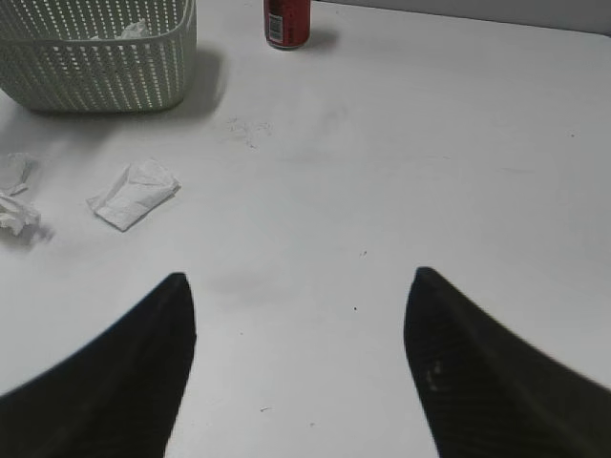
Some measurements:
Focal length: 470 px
Guess the length of the flatter wad seen at x=135, y=194. Give it in centimetres.
6.8

Compute the norm of the vector from the basket seen at x=106, y=67 to the flatter wad seen at x=135, y=194. Give it in centimetres.
12.3

Compared to 3 cm, is the flatter wad seen at x=135, y=194 wider?
yes

What's the depth of the basket seen at x=106, y=67 in this frame in centimetres?
42.7

